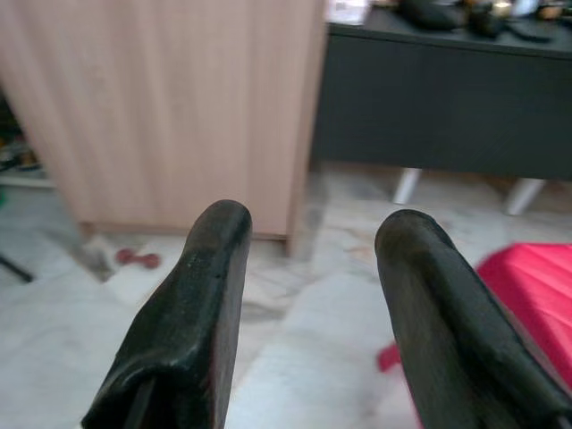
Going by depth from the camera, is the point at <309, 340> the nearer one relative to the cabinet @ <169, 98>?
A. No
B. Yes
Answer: A
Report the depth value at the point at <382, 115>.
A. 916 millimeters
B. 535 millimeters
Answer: A
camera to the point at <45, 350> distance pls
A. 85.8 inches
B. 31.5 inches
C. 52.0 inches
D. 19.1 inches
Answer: B
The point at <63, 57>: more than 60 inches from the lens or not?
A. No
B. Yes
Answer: A
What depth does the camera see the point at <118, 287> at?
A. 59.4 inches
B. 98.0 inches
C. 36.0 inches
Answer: C
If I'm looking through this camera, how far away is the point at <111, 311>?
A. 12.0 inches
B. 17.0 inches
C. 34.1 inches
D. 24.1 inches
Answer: C
